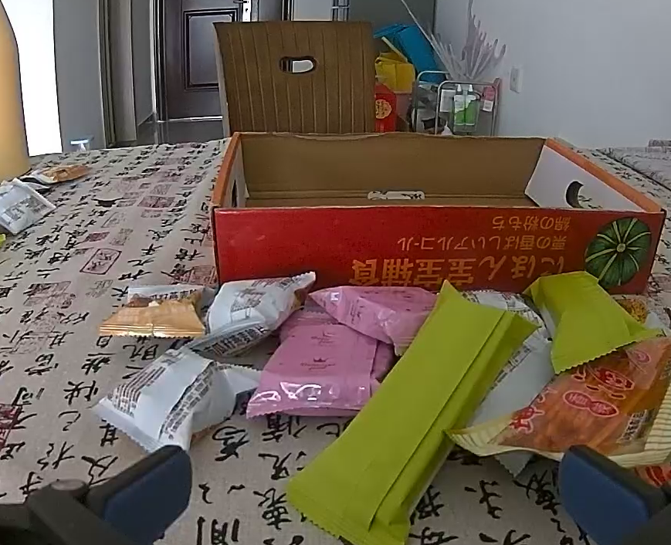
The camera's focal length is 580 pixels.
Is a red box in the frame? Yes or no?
Yes.
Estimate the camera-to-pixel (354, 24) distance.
I'd estimate 1346 millimetres.
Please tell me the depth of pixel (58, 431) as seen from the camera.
That's 264 millimetres.
